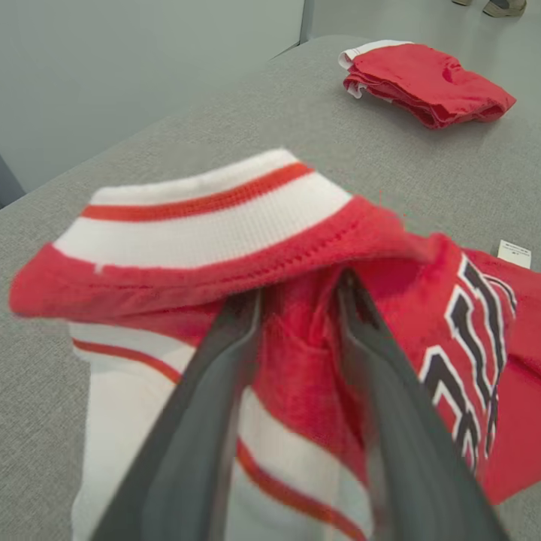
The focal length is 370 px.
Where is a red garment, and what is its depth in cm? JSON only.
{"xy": [408, 74], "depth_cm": 37.5}
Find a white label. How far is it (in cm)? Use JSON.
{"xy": [515, 254], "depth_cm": 30.1}
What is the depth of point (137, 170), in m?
0.31
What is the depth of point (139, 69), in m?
0.65
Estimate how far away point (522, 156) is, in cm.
39.0
